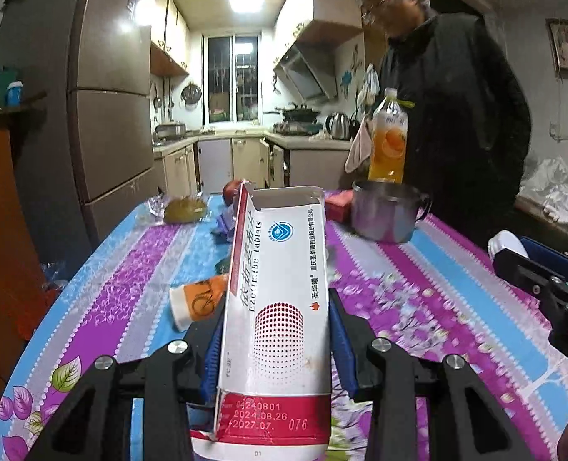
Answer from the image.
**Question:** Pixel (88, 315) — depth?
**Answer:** 243 millimeters.

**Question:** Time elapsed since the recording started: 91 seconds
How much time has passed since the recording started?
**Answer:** 91 seconds

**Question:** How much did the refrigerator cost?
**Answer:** The photo can't show what the refrigerator cost, so I can't tell.

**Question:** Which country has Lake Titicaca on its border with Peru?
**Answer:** Bolivia

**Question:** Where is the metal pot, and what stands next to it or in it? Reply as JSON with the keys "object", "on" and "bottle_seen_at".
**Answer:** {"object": "metal pot", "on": "table with a patterned cloth", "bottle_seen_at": "in or just behind the pot"}

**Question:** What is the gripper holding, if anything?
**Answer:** It is holding a white and red medicine box between its two black jaws.

